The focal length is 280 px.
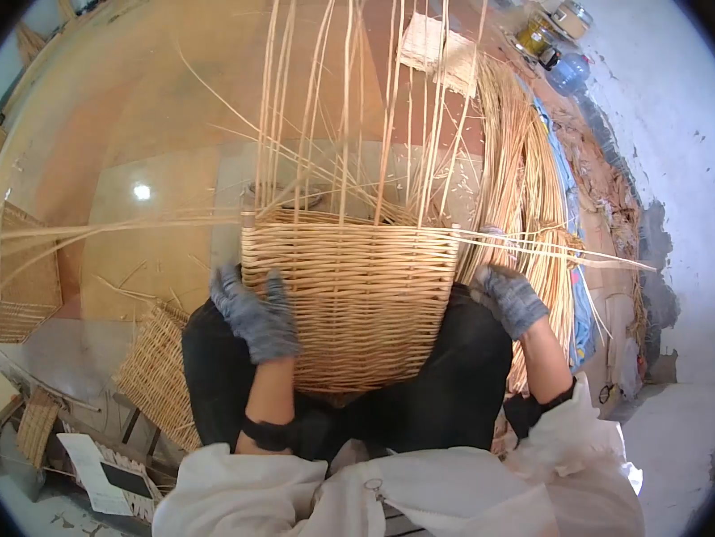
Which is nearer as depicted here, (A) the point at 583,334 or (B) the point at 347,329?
(B) the point at 347,329

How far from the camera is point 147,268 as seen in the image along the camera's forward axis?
65.4 centimetres

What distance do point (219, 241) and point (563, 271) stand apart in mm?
1115

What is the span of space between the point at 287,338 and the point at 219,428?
0.154 metres

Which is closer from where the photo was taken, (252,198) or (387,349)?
(387,349)

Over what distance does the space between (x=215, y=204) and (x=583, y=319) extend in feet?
4.496

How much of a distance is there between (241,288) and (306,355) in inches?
6.63

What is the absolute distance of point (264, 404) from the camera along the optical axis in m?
0.271

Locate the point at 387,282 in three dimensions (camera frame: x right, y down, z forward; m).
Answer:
(0.044, 0.020, 0.406)

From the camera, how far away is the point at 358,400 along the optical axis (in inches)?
19.11

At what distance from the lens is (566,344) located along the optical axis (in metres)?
0.759

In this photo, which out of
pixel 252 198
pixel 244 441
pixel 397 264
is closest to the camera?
pixel 244 441

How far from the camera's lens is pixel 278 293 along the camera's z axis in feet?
1.062

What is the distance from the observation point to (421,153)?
890mm

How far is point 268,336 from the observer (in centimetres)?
28.8

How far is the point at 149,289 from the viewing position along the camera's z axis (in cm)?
63.8

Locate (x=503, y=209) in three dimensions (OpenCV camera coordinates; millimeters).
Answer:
(493, -202, 822)

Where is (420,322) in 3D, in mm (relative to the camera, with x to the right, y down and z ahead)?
(104, 88, 437)

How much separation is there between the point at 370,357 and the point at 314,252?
0.196 meters

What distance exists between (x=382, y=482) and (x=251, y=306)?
24.8 centimetres

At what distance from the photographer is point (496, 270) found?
0.335 metres

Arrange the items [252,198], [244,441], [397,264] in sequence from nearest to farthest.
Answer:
[244,441] < [397,264] < [252,198]

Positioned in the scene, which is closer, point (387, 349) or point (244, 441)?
point (244, 441)
